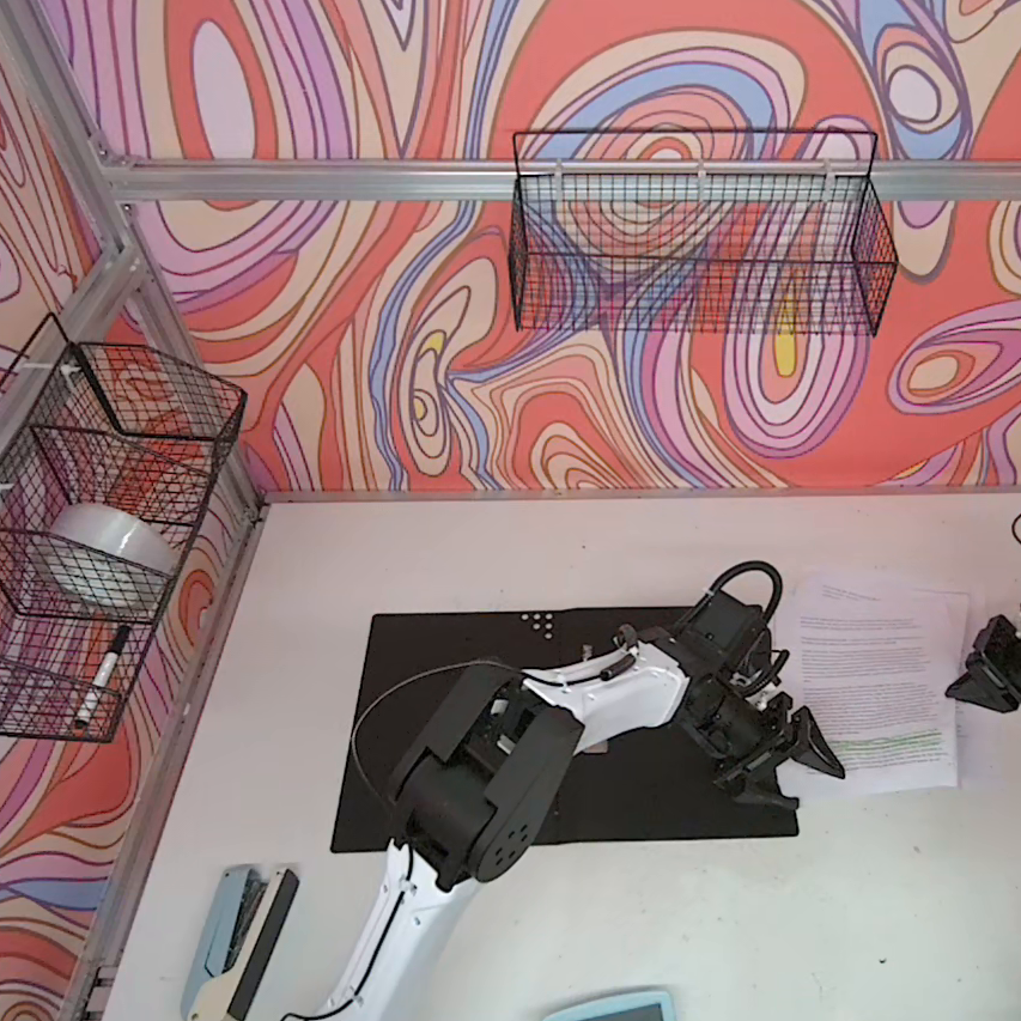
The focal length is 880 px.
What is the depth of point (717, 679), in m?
0.812
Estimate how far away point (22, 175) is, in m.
0.819
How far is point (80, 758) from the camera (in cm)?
89.6
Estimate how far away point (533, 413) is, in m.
1.175
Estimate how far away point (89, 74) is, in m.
0.849
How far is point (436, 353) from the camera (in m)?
1.110
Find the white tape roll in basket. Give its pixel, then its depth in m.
(102, 535), 0.751 m
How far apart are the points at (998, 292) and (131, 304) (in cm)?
101.5
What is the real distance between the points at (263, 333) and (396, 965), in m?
0.791
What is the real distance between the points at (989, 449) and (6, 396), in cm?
115.8
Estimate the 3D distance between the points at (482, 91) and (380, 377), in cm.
38.2
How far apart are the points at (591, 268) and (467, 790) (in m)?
0.686
